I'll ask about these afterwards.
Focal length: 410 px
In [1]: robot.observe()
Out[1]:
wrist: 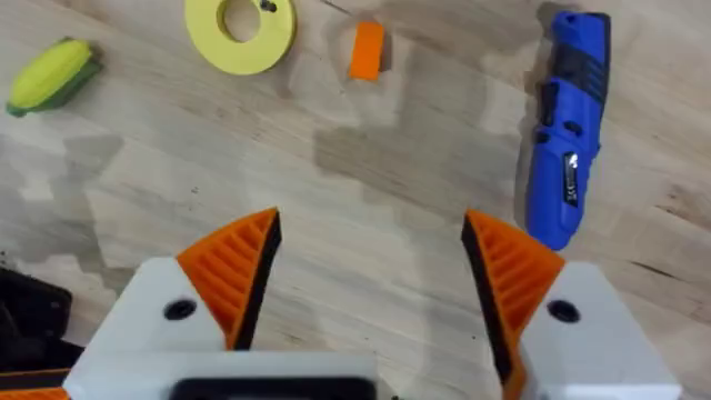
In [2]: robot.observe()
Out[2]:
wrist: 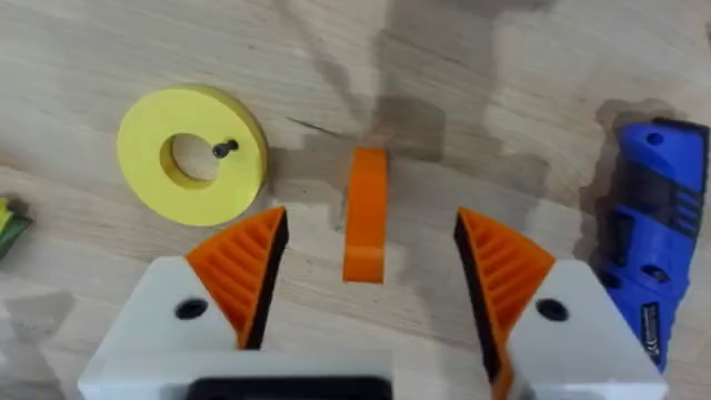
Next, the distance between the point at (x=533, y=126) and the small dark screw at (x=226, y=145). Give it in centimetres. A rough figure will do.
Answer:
~18 cm
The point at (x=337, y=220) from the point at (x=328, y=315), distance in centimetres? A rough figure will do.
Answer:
~8 cm
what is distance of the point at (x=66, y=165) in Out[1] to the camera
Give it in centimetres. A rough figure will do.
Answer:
~40 cm
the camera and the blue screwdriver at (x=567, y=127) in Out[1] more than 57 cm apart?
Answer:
no
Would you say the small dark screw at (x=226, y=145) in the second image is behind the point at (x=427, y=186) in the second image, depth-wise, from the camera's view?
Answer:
no
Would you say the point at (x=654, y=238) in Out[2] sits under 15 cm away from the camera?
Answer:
no
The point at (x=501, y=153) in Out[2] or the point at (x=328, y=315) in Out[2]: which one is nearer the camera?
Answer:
the point at (x=501, y=153) in Out[2]
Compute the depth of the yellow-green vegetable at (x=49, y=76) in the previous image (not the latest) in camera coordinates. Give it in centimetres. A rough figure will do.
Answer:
~34 cm
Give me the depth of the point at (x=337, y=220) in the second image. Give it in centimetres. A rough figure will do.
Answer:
~28 cm
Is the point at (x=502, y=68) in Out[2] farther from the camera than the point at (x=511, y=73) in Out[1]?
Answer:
no
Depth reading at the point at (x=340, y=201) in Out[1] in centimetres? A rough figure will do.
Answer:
~40 cm
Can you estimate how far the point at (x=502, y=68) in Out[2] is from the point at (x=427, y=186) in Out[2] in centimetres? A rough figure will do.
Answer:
~8 cm
